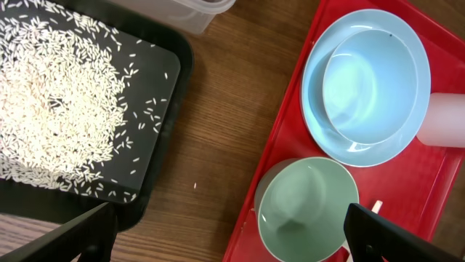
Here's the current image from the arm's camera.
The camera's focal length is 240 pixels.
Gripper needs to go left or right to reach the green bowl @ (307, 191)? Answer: Right
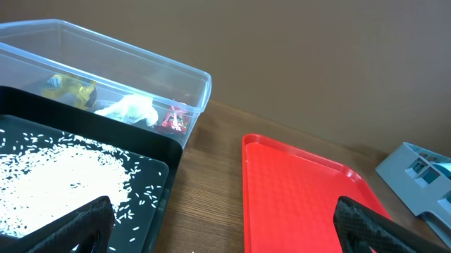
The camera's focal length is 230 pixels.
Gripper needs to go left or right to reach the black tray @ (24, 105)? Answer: Left
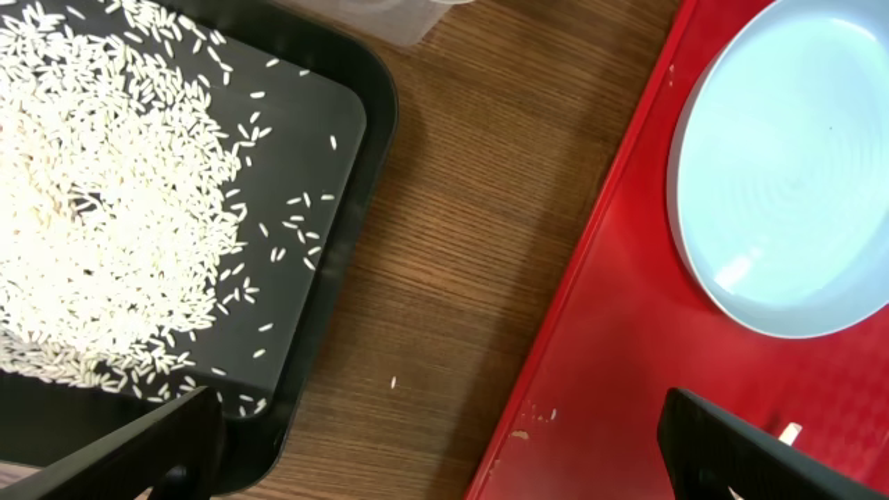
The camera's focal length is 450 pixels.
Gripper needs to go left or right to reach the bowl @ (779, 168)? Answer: Right
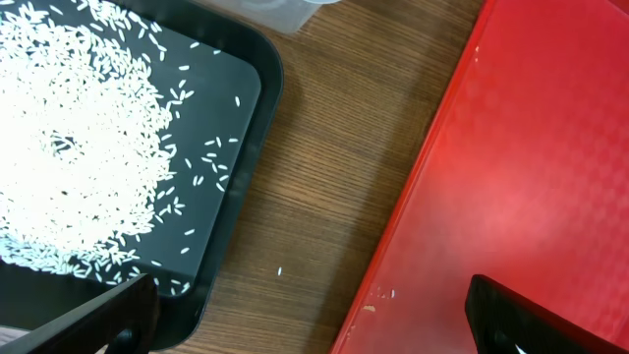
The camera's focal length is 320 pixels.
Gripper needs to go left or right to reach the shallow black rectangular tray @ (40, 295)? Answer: Left
